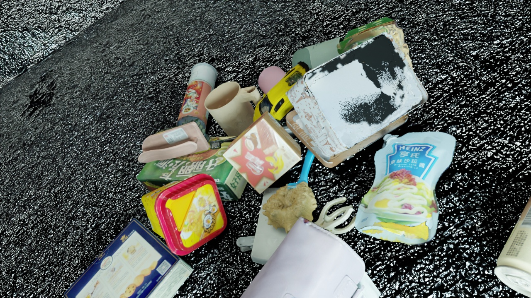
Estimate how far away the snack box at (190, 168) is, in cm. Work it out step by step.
Edge pixels: (136, 176), (246, 183)
Actual span across the view ≈ 22.3 cm
Apparent span = sqrt((246 - 136)^2 + (183 - 176)^2) = 110 px
Focal length ≈ 380 px
Distance from the camera = focal length * actual span / apparent span = 380 * 22.3 / 110 = 77.0 cm
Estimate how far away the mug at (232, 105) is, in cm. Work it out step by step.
Edge pixels: (216, 121), (256, 88)
Actual span across the view ≈ 10.9 cm
Apparent span = sqrt((256 - 216)^2 + (121 - 88)^2) = 52 px
Distance from the camera = focal length * actual span / apparent span = 380 * 10.9 / 52 = 79.7 cm
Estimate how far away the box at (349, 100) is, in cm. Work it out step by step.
Edge pixels: (289, 128), (407, 56)
Actual span across the view ≈ 22.9 cm
Apparent span = sqrt((407 - 289)^2 + (128 - 56)^2) = 138 px
Distance from the camera = focal length * actual span / apparent span = 380 * 22.9 / 138 = 63.1 cm
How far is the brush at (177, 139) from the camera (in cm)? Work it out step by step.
Edge pixels: (138, 158), (207, 141)
Actual span across the view ≈ 14.2 cm
Apparent span = sqrt((207 - 138)^2 + (158 - 141)^2) = 71 px
Distance from the camera = focal length * actual span / apparent span = 380 * 14.2 / 71 = 76.0 cm
